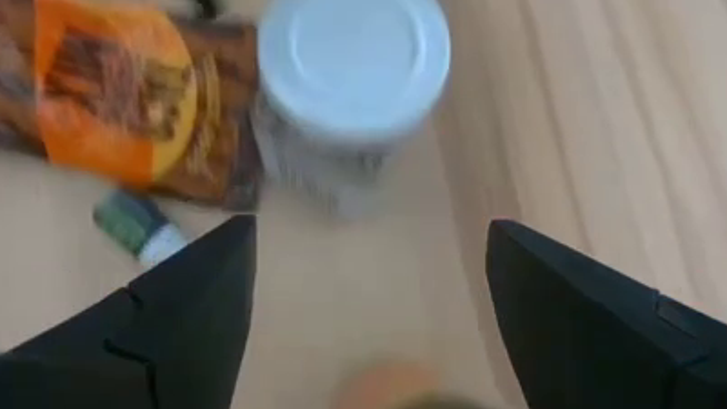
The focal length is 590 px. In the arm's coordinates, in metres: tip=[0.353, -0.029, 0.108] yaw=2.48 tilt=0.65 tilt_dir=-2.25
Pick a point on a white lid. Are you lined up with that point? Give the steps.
White lid: at (351, 80)
Going straight down, the gripper lands at: (349, 278)
Gap right in the picture ≈ -0.005 m
Gap up in the picture ≈ 0.036 m
Picture right, in the arm's axes = (cos(yaw), sin(yaw)) = (cos(2.48), sin(2.48)) = (-0.789, 0.614)
Picture up, in the arm's axes = (-sin(yaw), cos(yaw)) = (-0.614, -0.789)
Move = gap right * picture right + gap up * picture up = -0.005 * (-0.789, 0.614) + 0.036 * (-0.614, -0.789) = (-0.018, -0.031) m
New position = tip + move = (0.353, -0.029) + (-0.018, -0.031) = (0.335, -0.060) m
Distance to move = sqrt((-0.018)^2 + (-0.031)^2) = 0.036 m
Lined up (within 0.02 m)? 0.036 >= 0.02, so no
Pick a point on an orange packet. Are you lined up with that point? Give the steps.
Orange packet: at (106, 97)
Going straight down, the gripper lands at: (349, 278)
Gap right in the picture ≈ -0.095 m
Gap up in the picture ≈ 0.067 m
Picture right, in the arm's axes = (cos(yaw), sin(yaw)) = (cos(2.48), sin(2.48)) = (-0.789, 0.614)
Picture up, in the arm's axes = (-sin(yaw), cos(yaw)) = (-0.614, -0.789)
Move = gap right * picture right + gap up * picture up = -0.095 * (-0.789, 0.614) + 0.067 * (-0.614, -0.789) = (0.034, -0.111) m
New position = tip + move = (0.353, -0.029) + (0.034, -0.111) = (0.387, -0.140) m
Distance to move = sqrt(0.034^2 + (-0.111)^2) = 0.116 m
Lined up (within 0.02 m)? 0.116 >= 0.02, so no
